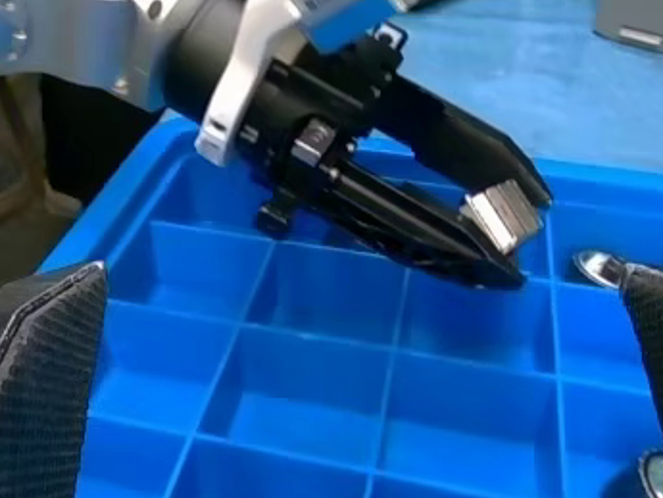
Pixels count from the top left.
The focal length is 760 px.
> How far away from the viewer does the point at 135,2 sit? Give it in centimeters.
23.9 cm
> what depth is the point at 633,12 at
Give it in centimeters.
58.6 cm
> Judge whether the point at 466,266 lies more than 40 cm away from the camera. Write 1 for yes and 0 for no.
0
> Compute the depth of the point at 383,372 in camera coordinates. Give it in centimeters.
26.3 cm
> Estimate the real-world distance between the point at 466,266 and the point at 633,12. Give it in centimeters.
41.6 cm
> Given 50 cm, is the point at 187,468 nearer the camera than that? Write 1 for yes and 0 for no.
1
